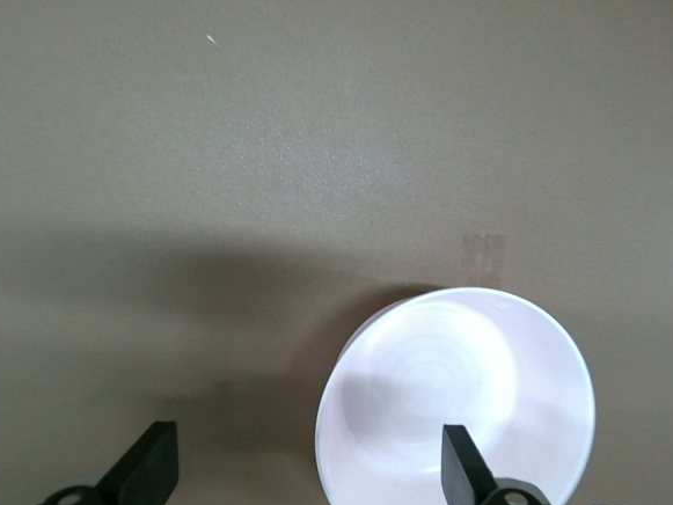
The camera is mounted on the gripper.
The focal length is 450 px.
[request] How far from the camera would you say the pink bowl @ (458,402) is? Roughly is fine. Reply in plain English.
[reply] The pink bowl @ (458,402) sits 0.22 m from the camera.
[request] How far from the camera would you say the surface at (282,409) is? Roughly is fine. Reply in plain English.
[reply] The surface at (282,409) sits 0.21 m from the camera.
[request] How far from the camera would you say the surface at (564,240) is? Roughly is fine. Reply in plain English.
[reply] The surface at (564,240) sits 0.22 m from the camera.
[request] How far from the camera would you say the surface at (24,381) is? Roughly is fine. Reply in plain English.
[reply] The surface at (24,381) sits 0.20 m from the camera.
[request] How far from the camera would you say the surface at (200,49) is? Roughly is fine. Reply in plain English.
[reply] The surface at (200,49) sits 0.19 m from the camera.
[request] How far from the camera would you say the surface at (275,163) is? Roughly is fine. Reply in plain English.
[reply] The surface at (275,163) sits 0.20 m from the camera.
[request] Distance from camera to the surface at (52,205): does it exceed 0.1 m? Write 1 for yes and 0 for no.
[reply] 1
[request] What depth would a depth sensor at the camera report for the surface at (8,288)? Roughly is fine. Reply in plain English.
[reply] The depth of the surface at (8,288) is 0.19 m.
